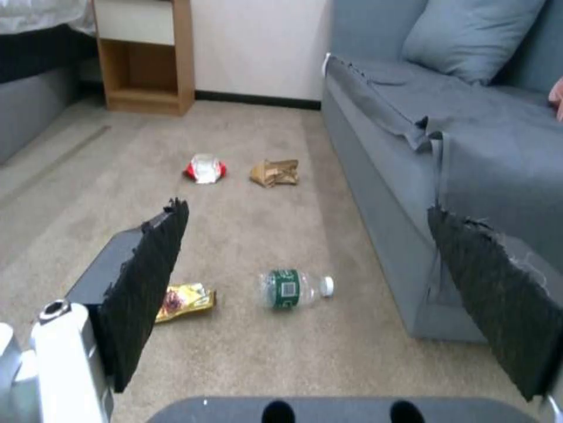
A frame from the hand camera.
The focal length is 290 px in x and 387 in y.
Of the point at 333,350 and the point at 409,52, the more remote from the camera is the point at 409,52.
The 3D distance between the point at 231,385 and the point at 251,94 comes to 157.5 cm.
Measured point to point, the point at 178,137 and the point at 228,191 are 48.8 cm apart.
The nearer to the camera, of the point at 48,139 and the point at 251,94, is the point at 48,139.
